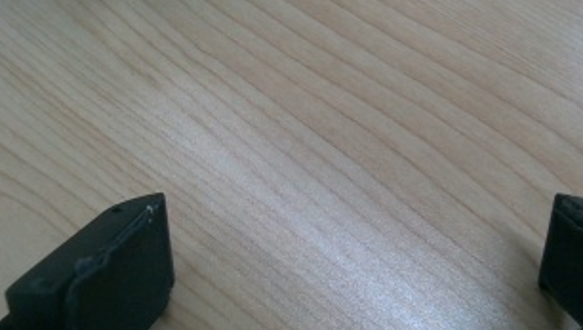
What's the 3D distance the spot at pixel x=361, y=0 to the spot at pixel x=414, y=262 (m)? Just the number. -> 0.095
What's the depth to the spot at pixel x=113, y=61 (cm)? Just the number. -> 13.8
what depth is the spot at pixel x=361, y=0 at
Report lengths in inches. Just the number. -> 5.8
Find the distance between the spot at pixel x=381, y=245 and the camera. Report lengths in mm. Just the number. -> 101
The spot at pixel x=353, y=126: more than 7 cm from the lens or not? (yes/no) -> yes
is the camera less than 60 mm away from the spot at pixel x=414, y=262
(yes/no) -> no
